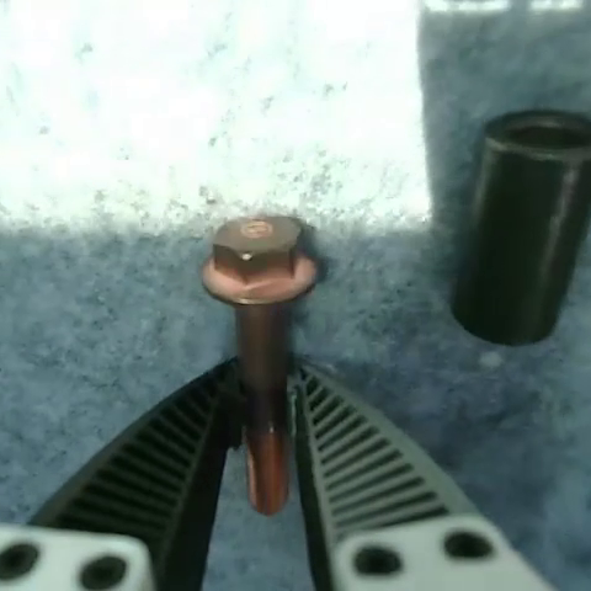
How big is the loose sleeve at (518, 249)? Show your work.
Actual size ≈ 3.8 cm
Edges: (494, 343), (555, 110)
Size in the image = √((555 − 494)² + (343 − 110)²) = 241 px
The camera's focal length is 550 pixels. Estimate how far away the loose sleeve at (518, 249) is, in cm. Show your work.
Distance from the camera = focal length × actual size / size in the image = 550 × 3.8 / 241 = 8.7 cm
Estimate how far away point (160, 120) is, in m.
0.09
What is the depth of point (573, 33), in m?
0.08
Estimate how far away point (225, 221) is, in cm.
10.4
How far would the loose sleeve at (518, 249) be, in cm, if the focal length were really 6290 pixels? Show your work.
Distance from the camera = focal length × actual size / size in the image = 6290 × 3.8 / 241 = 99.2 cm
